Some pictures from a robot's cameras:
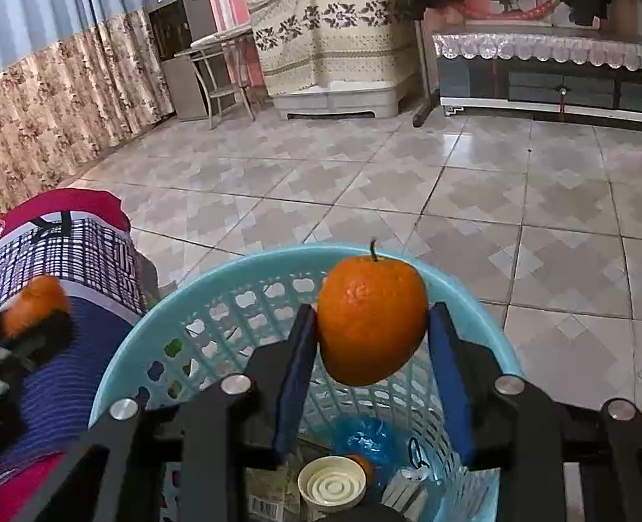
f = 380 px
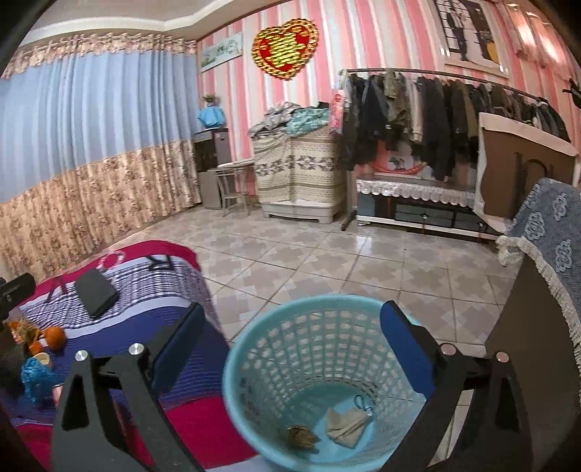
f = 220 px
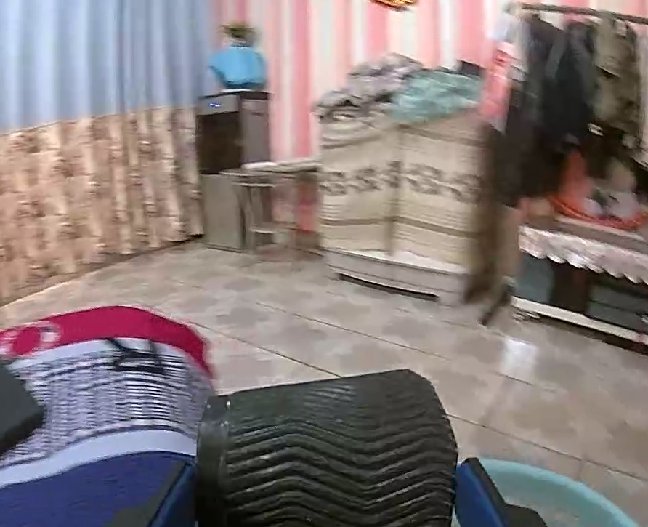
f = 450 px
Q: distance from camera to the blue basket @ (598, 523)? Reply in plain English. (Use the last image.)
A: Estimated at 238 mm.
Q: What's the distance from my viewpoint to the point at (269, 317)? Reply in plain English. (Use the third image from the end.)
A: 305 mm.
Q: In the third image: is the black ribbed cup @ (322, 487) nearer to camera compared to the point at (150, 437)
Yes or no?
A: Yes
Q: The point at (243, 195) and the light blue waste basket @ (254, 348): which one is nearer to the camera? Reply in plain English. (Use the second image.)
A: It's the light blue waste basket @ (254, 348).
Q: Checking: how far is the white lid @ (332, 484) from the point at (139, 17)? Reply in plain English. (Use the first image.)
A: ~3122 mm
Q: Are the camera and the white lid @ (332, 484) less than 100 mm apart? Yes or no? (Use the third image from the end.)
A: No
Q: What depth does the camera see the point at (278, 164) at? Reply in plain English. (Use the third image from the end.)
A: It's 1633 mm away.
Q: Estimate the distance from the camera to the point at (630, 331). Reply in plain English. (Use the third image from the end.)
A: I'd estimate 620 mm.
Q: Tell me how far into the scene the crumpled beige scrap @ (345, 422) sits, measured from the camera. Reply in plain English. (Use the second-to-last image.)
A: Somewhere near 293 mm.
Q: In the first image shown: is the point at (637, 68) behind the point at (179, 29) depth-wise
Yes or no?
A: No
